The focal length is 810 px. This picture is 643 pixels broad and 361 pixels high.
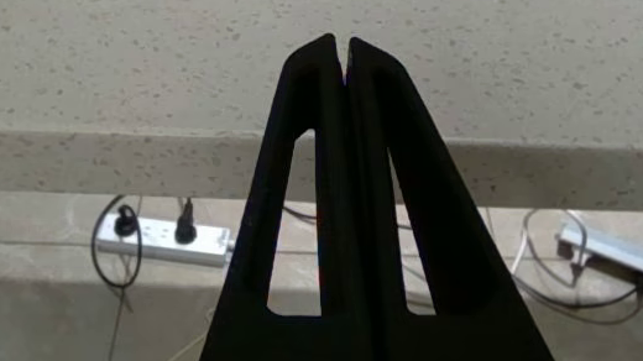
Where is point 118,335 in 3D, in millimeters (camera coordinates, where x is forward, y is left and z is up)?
(1252, 316, -239)

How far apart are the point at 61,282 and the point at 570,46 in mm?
1094

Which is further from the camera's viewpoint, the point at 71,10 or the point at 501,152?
the point at 71,10

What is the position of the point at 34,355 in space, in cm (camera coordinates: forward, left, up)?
(122.1, 43.6, -26.4)

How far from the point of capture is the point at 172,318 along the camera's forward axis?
50.29 inches

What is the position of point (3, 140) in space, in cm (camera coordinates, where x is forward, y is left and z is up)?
(33.4, 13.5, 1.7)

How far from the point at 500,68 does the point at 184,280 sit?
40.27 inches

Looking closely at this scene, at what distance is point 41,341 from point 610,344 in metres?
0.87

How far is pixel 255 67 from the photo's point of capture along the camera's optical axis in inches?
14.41

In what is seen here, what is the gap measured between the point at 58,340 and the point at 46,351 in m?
0.02

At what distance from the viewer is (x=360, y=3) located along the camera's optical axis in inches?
15.93

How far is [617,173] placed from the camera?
1.151 feet

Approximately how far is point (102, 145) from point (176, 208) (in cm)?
106.8

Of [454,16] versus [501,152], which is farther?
[454,16]

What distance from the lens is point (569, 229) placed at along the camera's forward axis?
1.42 metres

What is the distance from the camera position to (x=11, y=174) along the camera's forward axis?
1.143 feet

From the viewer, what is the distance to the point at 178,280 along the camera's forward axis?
132.6cm

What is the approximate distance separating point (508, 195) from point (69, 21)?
22.1 cm

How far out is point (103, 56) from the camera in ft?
1.20

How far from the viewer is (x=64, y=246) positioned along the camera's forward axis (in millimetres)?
1354
